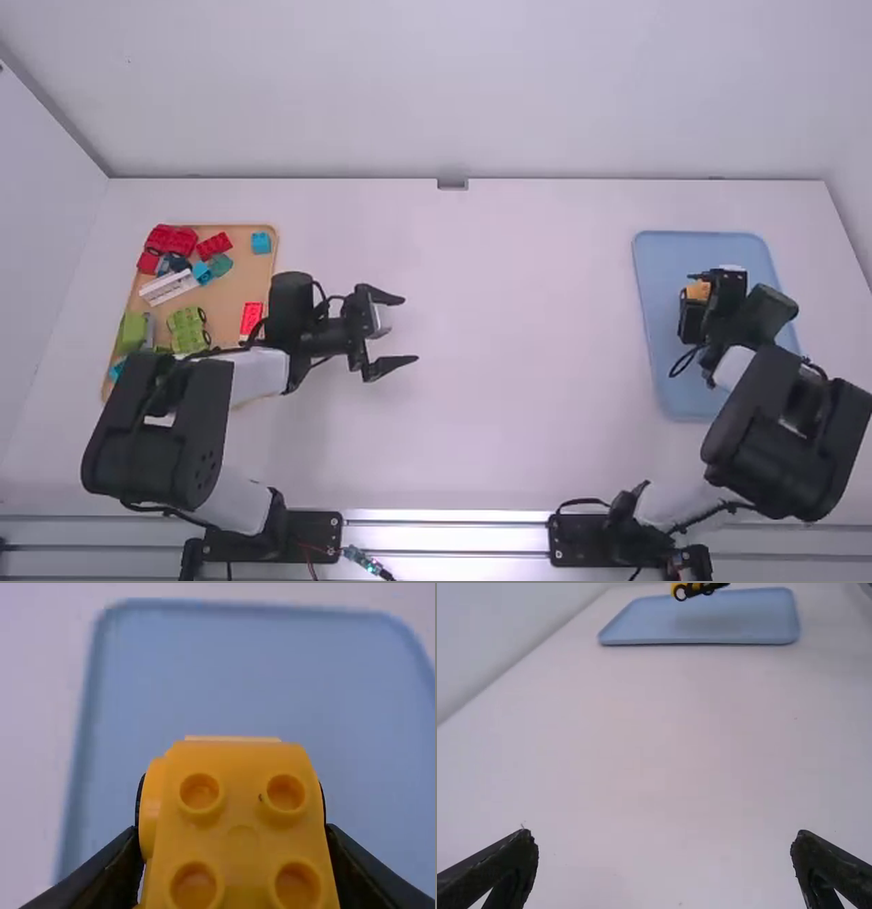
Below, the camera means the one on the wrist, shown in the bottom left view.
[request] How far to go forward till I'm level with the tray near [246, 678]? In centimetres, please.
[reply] 14.5 centimetres.
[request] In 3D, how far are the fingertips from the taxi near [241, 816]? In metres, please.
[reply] About 0.029 metres straight-line.
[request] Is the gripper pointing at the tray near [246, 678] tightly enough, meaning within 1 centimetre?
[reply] no
